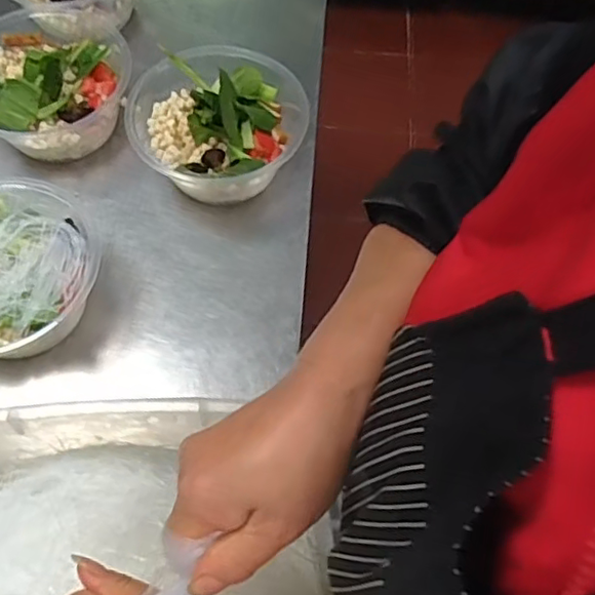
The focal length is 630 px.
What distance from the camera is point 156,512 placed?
39.0 centimetres

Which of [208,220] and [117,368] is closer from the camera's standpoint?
[117,368]

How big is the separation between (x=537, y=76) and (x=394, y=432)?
0.174 m

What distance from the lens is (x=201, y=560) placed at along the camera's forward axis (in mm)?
275

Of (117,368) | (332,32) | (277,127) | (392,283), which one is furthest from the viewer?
(332,32)

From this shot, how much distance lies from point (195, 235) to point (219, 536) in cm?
38.2

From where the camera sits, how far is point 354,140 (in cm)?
164.4

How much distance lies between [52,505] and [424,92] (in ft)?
5.687

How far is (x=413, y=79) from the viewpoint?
6.067ft

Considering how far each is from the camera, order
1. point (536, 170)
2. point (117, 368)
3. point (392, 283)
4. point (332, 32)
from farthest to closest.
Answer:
point (332, 32) → point (117, 368) → point (392, 283) → point (536, 170)

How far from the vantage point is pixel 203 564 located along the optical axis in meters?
0.274

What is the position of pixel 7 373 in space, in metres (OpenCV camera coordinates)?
(-0.250, 0.066, 0.541)

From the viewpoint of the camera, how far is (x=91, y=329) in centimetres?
56.2

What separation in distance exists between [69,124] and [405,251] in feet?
1.411

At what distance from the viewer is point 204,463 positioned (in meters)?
0.272

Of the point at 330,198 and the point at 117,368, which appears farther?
the point at 330,198

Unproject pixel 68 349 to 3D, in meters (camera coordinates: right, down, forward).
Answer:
(-0.203, 0.046, 0.556)

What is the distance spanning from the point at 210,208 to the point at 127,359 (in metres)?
0.173

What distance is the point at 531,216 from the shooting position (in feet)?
0.781

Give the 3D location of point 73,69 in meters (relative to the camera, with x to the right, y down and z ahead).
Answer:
(-0.224, -0.229, 0.628)

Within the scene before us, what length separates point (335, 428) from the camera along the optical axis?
0.888 ft

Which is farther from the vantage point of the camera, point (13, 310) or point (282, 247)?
point (282, 247)
